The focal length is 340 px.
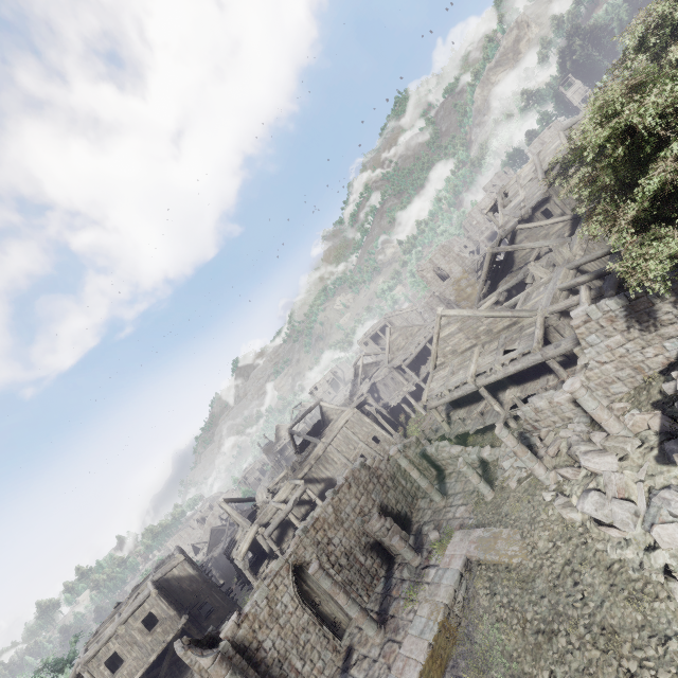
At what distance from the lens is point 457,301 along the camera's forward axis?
52219mm

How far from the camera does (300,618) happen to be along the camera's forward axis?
15.5 metres

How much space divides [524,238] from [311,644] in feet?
102

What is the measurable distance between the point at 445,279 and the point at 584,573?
5085cm

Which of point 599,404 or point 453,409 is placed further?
point 453,409

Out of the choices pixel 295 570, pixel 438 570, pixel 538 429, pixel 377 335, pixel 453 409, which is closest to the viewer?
pixel 438 570

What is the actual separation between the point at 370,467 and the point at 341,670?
8925 mm

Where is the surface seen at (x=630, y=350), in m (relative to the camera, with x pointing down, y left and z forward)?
(0.38, -9.96, 11.57)

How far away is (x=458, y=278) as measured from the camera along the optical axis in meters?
50.2

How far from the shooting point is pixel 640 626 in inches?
304

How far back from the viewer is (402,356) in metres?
39.0

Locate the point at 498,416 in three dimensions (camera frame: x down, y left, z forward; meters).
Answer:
(4.36, -8.93, 18.98)

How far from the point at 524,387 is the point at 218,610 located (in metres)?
26.6

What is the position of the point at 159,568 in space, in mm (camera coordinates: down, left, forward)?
(19102, 14955, 28234)

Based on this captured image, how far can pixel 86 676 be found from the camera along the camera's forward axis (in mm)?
19641

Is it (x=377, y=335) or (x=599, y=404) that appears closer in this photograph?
(x=599, y=404)

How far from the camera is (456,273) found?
50.2 meters

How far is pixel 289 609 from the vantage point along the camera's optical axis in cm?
1551

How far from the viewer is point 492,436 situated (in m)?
20.4

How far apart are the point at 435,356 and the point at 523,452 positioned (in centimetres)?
1049

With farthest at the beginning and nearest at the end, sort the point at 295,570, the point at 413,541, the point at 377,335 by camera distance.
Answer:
the point at 377,335 > the point at 413,541 > the point at 295,570

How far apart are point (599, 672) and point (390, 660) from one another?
309 inches

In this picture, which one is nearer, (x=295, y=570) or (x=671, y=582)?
(x=671, y=582)
